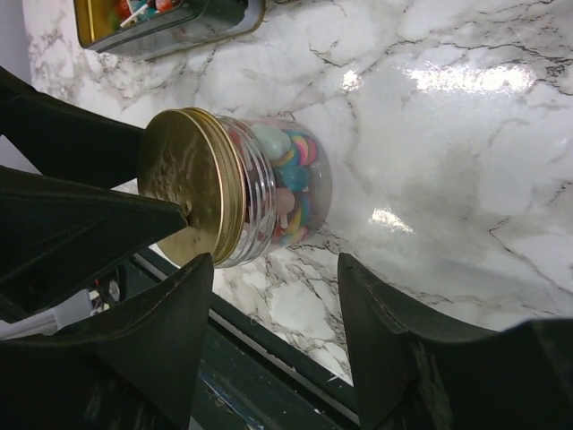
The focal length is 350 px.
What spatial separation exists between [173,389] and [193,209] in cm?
9.1

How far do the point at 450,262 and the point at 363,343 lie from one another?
3.56 inches

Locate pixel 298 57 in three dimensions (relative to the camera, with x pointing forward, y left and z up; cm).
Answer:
(20.9, -0.6, 9.5)

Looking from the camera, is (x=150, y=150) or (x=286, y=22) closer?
(x=150, y=150)

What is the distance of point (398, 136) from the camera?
0.175 metres

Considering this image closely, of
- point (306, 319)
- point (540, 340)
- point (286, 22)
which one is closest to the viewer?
point (540, 340)

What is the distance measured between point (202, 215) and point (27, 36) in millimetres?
642

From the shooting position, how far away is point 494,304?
0.515 feet

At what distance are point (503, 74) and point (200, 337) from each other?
0.157 meters

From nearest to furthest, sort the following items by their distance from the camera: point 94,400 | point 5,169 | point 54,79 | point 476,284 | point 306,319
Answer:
point 94,400 → point 5,169 → point 476,284 → point 306,319 → point 54,79

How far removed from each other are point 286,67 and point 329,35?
1.39 inches

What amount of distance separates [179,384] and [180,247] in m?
0.093

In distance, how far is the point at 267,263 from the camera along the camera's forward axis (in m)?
0.257

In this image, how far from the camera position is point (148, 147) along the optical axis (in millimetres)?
192

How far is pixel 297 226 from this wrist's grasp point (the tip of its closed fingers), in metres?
0.049

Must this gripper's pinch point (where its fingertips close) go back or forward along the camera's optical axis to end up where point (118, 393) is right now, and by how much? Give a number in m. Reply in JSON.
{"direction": "back", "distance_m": 0.082}

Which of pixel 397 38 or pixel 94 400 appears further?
pixel 397 38

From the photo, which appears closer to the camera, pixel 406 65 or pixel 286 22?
pixel 406 65

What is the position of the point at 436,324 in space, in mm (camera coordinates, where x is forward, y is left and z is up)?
(76, -32, -23)

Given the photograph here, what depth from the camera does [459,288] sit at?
167mm

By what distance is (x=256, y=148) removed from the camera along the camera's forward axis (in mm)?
171

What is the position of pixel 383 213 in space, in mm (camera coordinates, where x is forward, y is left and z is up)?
(188, -51, 2)

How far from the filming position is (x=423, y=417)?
2.46 inches

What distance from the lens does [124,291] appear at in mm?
451

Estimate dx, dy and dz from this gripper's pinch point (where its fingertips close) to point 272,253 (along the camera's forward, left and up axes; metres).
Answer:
(0.103, 0.006, -0.007)

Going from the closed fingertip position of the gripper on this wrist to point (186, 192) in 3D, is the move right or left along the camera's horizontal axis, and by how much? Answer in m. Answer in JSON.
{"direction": "left", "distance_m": 0.044}

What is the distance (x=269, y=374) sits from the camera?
279 mm
